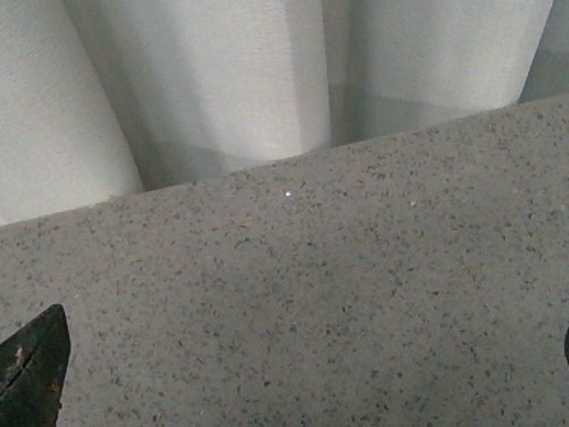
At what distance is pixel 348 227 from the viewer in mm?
298

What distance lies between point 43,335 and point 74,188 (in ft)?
0.758

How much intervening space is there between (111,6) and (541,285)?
228 mm

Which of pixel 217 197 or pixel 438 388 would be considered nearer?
pixel 438 388

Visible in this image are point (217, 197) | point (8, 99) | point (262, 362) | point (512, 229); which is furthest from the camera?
point (217, 197)

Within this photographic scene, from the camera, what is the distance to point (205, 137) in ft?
1.096

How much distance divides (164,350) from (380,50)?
0.196 metres

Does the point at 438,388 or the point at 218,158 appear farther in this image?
the point at 218,158

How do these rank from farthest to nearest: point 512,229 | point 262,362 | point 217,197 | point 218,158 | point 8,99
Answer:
point 218,158 → point 217,197 → point 512,229 → point 262,362 → point 8,99

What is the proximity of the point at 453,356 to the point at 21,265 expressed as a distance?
0.212 m

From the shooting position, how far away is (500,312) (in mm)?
271

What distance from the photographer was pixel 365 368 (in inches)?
10.35

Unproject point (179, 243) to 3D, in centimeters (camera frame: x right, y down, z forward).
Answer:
(-5.3, 1.5, 30.1)

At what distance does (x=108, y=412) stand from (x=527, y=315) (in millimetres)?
188

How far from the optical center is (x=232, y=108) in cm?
30.2

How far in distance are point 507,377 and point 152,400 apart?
0.495ft

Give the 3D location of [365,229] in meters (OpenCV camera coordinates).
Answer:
(0.039, 0.008, 0.297)

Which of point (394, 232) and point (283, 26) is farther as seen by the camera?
point (394, 232)

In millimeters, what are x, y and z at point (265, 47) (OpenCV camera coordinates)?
(-8, -71, 256)

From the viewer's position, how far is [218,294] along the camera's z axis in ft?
0.938

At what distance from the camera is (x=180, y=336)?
0.907 feet

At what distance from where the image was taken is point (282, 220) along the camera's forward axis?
30.3 cm

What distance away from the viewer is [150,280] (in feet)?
0.957
